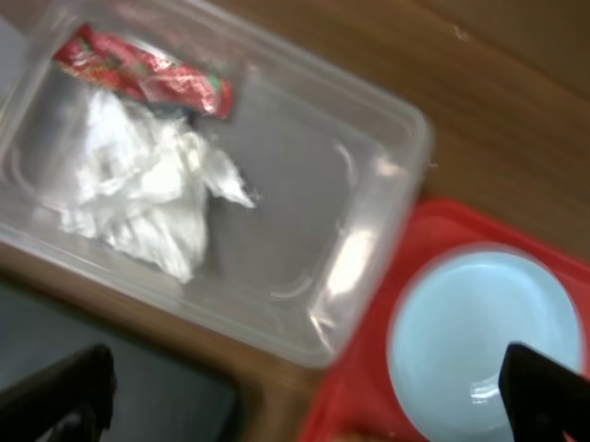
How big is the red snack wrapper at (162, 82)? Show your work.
Real size ~ 13.7 cm
Edge pixels: (65, 43), (229, 110)
Size in pixels = sqrt((229 - 65)**2 + (110 - 43)**2) = 177 px
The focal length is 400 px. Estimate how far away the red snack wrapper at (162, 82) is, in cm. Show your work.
Distance from the camera = focal length * real size / size in pixels = 400 * 13.7 / 177 = 31.0 cm
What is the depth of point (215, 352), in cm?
35.0
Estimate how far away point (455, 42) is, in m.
0.378
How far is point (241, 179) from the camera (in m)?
0.346
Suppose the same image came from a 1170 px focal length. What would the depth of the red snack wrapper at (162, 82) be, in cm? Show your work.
Distance from the camera = focal length * real size / size in pixels = 1170 * 13.7 / 177 = 90.6 cm
